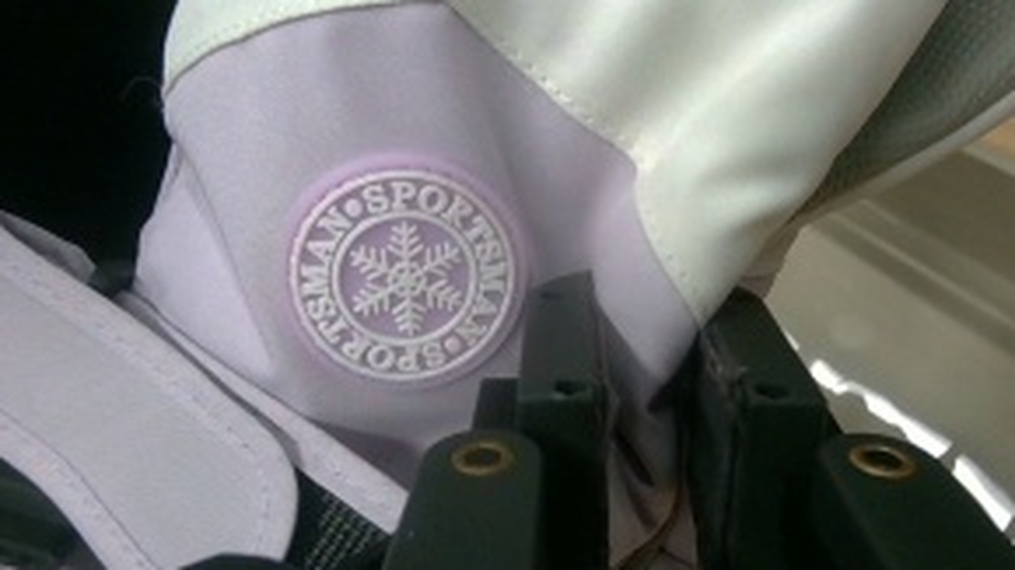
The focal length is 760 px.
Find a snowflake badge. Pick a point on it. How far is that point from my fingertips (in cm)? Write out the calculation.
Where the fingertips would meet: at (622, 351), depth ~ 11.2 cm
Snowflake badge: at (407, 278), depth ~ 8.8 cm
Forward = object depth - fingertip depth = 8.8 - 11.2 = -2.4 cm
Right of the fingertips ~ -2.7 cm
Down from the fingertips ~ -1.0 cm
Straight-line distance = sqrt(forward**2 + right**2 + down**2) = sqrt((-2.4)**2 + (-2.7)**2 + (-1.0)**2) = 3.7 cm
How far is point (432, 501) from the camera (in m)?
0.063
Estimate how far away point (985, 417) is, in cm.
24.9
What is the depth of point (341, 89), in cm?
8.2
